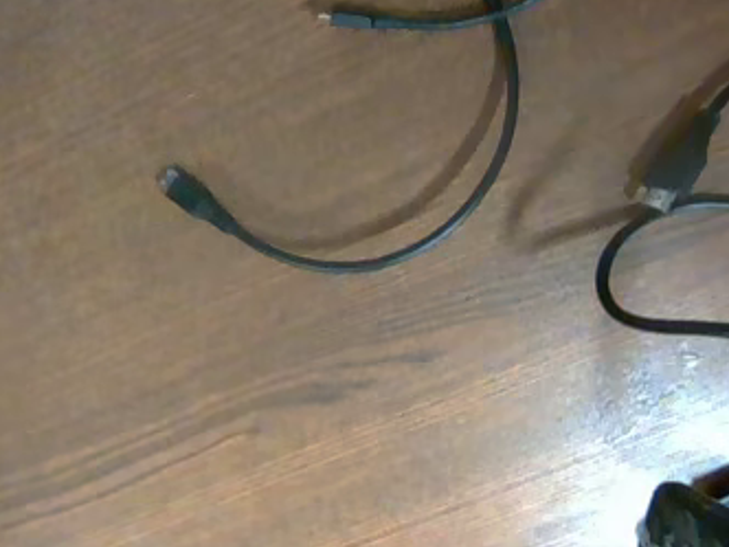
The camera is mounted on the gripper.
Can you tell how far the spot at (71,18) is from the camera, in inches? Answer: Roughly 13.9 in.
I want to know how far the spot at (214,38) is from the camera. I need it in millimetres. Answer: Roughly 352 mm.
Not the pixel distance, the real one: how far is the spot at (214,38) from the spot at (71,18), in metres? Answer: Roughly 0.076 m.
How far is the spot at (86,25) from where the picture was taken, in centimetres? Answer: Roughly 35.2 cm.
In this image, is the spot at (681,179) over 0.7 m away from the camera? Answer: No.
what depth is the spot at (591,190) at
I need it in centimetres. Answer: Roughly 35.4 cm.
